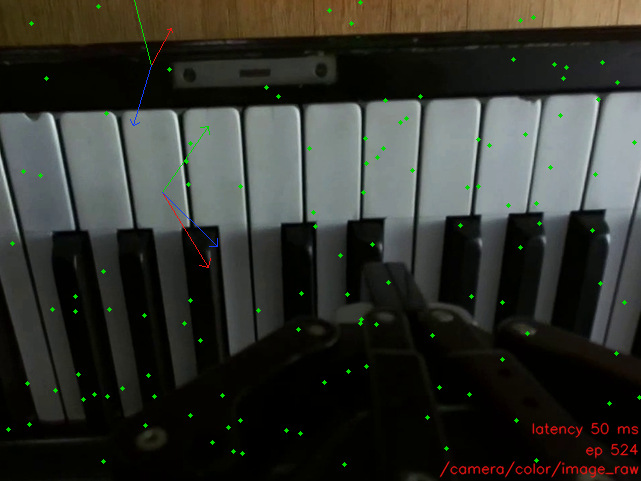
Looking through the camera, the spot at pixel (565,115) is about 200 mm away.
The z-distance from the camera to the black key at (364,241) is 204 mm.
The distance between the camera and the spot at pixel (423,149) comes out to 200 mm.
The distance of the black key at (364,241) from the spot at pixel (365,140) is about 41 mm.
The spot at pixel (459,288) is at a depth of 213 mm.
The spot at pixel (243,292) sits 215 mm from the camera.
